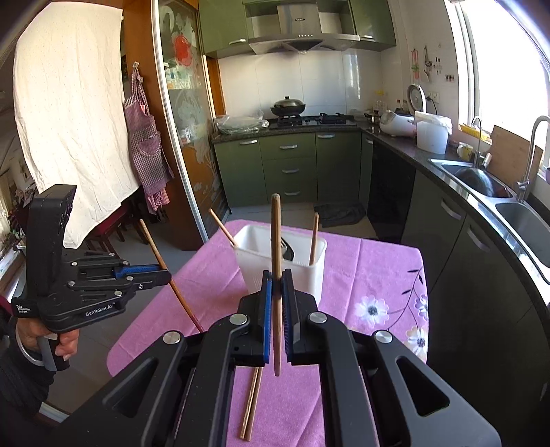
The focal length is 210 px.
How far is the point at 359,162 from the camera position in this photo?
67.14 inches

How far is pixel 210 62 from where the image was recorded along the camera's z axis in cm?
153.3

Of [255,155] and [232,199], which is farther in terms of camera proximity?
[232,199]

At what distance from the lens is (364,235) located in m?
1.609

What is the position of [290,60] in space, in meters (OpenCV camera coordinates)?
(0.180, -1.686, 1.648)

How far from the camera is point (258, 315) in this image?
87 millimetres

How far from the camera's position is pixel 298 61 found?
1651 millimetres

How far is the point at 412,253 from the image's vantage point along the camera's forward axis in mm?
457

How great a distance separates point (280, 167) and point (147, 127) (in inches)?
45.11

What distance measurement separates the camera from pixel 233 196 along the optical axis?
2016mm

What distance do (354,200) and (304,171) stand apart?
0.576 m

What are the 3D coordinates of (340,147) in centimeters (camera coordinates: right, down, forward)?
(57.0, -67.3, 164.3)

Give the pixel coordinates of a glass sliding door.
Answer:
[182,144]

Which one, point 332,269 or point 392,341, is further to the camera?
point 332,269

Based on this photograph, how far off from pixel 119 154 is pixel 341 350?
4.730 ft

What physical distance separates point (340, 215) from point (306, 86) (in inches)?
53.47

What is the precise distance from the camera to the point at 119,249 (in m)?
1.869

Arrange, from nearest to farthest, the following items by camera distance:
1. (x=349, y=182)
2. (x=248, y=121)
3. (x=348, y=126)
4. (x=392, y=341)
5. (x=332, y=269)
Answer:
1. (x=392, y=341)
2. (x=332, y=269)
3. (x=348, y=126)
4. (x=248, y=121)
5. (x=349, y=182)
